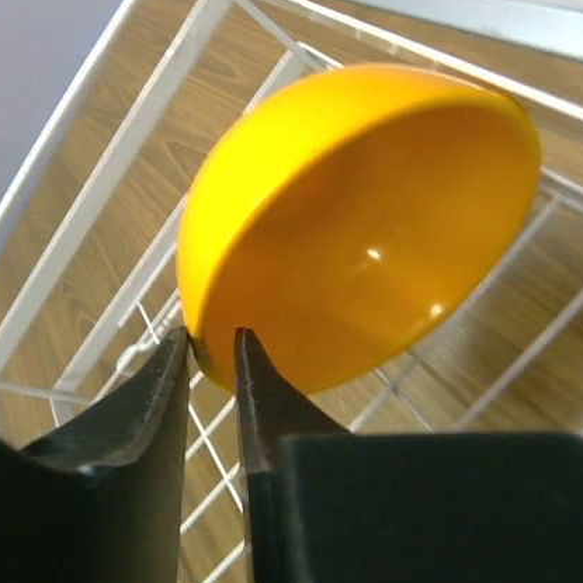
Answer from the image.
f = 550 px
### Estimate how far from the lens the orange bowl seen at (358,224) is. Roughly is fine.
~0.20 metres

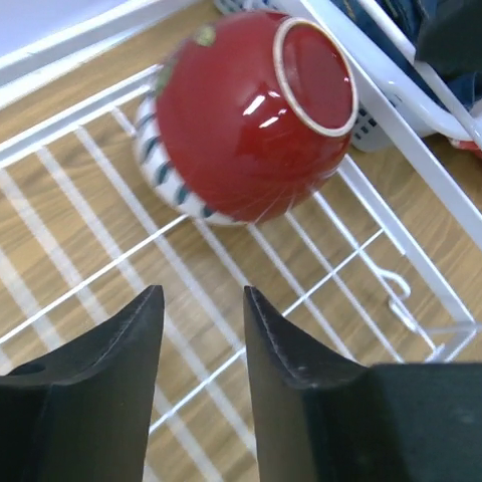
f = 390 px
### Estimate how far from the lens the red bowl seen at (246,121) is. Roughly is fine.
~0.18 metres

